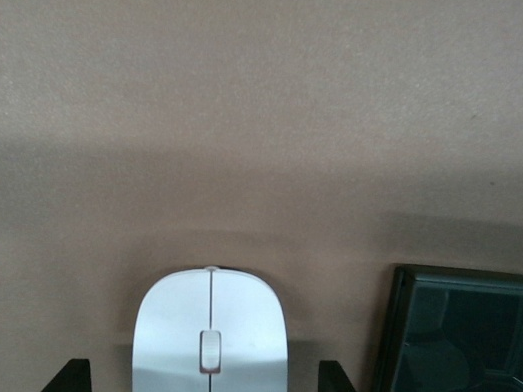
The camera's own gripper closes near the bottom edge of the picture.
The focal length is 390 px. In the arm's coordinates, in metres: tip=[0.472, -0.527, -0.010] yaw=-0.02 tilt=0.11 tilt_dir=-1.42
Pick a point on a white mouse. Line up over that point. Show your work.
White mouse: at (211, 373)
Where the gripper would land: (204, 383)
Offset right in the image ≈ 0.004 m
Offset up in the image ≈ 0.022 m
Image right, in the arm's axes = (cos(yaw), sin(yaw)) = (cos(-0.02), sin(-0.02)) = (1.000, -0.020)
Image up, in the arm's axes = (-sin(yaw), cos(yaw)) = (0.020, 1.000)
Move = offset right * image right + offset up * image up = 0.004 * (1.000, -0.020) + 0.022 * (0.020, 1.000) = (0.004, 0.022) m
New position = tip + move = (0.472, -0.527) + (0.004, 0.022) = (0.476, -0.505) m
Distance to move = sqrt(0.004^2 + 0.022^2) = 0.022 m
Lined up before moving (within 0.02 m)? 0.022 >= 0.02, so no
